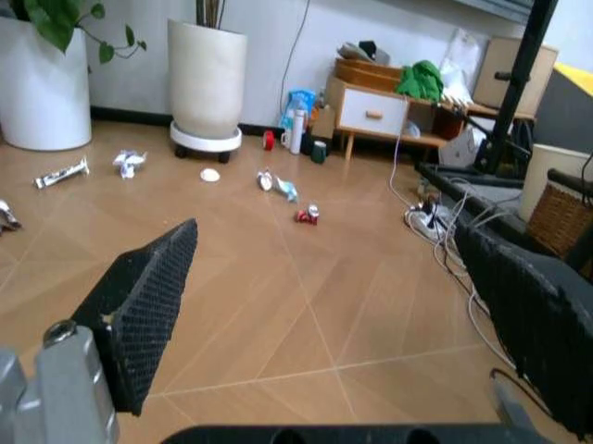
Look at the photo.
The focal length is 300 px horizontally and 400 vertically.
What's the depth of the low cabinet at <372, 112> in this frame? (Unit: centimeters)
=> 200 cm.
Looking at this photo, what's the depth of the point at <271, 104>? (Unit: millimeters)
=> 2126 mm.
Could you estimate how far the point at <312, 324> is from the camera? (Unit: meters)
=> 0.85 m.
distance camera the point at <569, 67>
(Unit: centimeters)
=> 252 cm.
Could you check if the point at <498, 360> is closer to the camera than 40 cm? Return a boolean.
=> False
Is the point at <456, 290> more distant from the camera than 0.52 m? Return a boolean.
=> True
